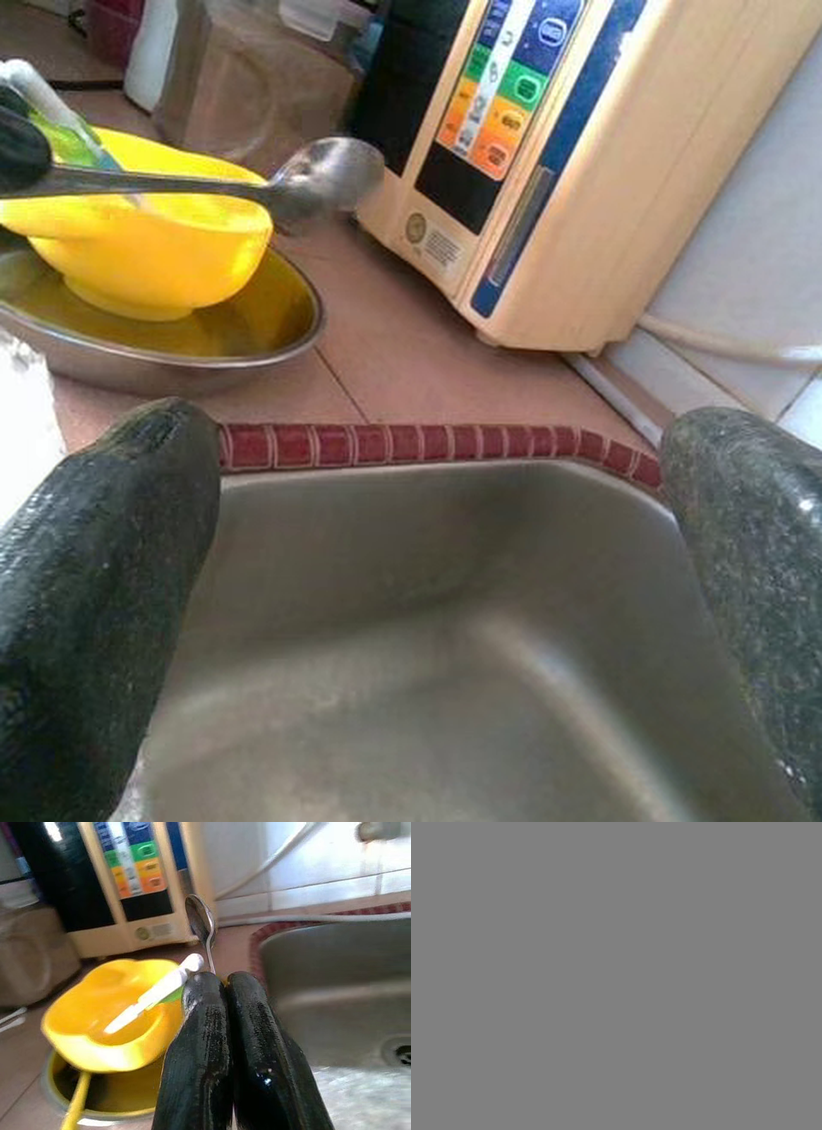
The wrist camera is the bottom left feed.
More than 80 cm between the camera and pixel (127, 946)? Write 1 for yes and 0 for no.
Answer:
0
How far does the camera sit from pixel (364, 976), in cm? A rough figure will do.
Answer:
Roughly 45 cm from the viewpoint.
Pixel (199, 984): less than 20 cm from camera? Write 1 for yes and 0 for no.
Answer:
1
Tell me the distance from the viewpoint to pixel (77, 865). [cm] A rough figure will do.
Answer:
Its depth is about 33 cm.
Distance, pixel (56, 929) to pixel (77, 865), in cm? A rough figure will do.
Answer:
Just about 9 cm.
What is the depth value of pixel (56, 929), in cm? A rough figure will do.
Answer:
35 cm.
